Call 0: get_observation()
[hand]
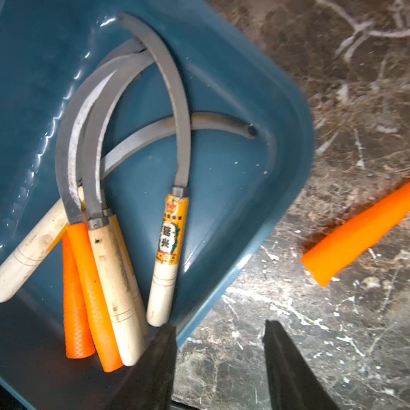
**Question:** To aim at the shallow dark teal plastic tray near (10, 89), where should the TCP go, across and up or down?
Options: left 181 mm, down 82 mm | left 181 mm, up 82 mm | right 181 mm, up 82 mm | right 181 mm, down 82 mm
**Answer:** left 181 mm, up 82 mm

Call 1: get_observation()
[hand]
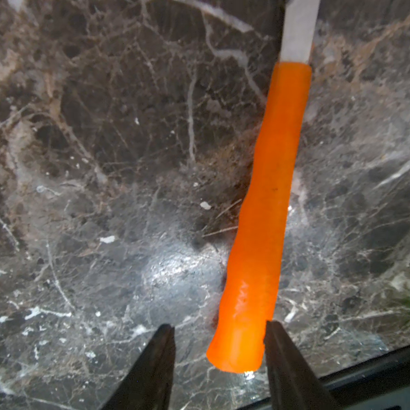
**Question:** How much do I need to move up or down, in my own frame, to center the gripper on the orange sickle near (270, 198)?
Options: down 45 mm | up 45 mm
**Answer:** up 45 mm

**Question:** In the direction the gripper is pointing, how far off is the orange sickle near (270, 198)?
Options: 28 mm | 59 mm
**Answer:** 28 mm

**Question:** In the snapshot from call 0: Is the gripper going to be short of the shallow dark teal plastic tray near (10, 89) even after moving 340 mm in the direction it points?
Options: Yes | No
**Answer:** No

